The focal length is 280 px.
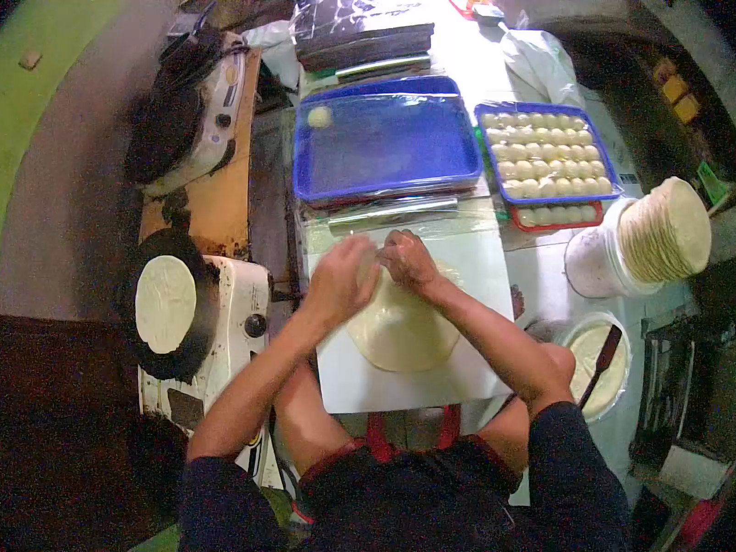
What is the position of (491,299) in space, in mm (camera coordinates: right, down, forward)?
(237, 45, 504)

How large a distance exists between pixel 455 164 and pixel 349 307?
1.203 ft

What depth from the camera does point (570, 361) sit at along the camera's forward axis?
17.28 inches

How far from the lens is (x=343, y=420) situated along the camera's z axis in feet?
1.701

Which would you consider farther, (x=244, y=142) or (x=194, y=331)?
(x=244, y=142)

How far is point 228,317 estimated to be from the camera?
20.12 inches

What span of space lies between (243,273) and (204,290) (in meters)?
0.098

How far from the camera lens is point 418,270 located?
1.499ft

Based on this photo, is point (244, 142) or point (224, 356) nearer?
point (224, 356)

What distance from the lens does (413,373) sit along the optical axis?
1.680 feet

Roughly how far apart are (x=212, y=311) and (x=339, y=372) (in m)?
0.287

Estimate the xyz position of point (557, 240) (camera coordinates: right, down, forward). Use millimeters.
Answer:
(744, -140, 926)

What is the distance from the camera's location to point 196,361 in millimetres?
505

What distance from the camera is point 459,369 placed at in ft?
1.633

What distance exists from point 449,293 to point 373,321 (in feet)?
0.545

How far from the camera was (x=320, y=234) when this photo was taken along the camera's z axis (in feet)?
1.831

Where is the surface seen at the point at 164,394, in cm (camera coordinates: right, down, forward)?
(-49.2, 28.8, 51.0)

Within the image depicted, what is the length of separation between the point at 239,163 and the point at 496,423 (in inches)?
34.63

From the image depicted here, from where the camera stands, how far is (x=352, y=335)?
21.33 inches

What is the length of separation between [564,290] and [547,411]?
0.812 meters

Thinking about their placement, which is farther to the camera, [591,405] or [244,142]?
[244,142]
